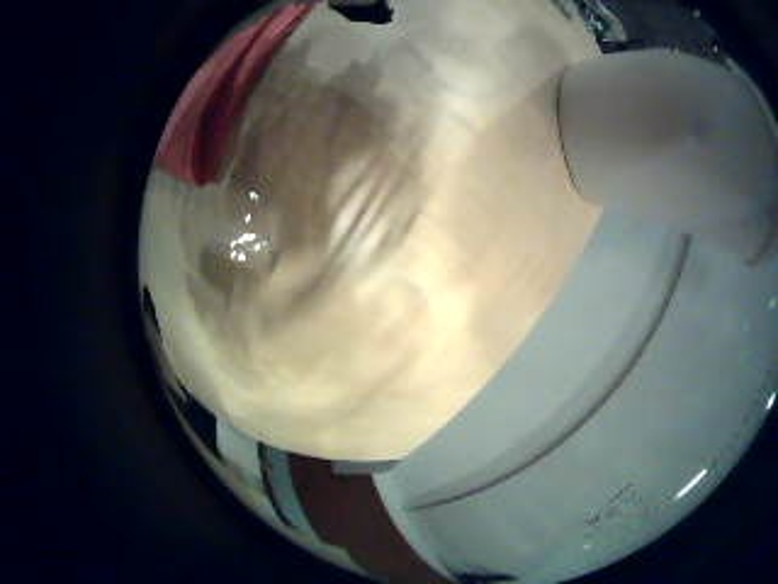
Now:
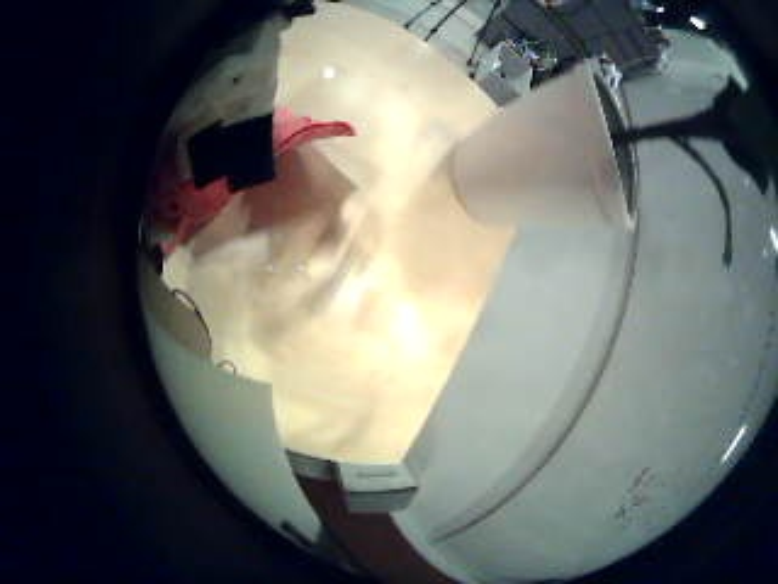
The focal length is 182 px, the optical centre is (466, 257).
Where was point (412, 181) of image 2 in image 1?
[504, 93]
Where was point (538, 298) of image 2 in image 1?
[571, 286]
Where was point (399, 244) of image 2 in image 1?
[467, 204]
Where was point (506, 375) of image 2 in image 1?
[520, 362]
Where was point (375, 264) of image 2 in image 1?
[416, 237]
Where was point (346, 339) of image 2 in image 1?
[353, 359]
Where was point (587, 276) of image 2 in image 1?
[629, 274]
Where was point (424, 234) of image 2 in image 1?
[509, 193]
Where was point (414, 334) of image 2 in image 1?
[459, 347]
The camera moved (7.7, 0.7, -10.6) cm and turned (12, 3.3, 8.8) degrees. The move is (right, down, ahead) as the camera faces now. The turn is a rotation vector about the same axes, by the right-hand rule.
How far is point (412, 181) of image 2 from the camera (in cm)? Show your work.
In image 1: (504, 93)
Lens distortion: too large to triangulate
Depth ≈ 22.7 cm
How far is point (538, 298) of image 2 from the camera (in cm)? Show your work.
In image 1: (571, 286)
Lens distortion: too large to triangulate
Depth ≈ 69.7 cm
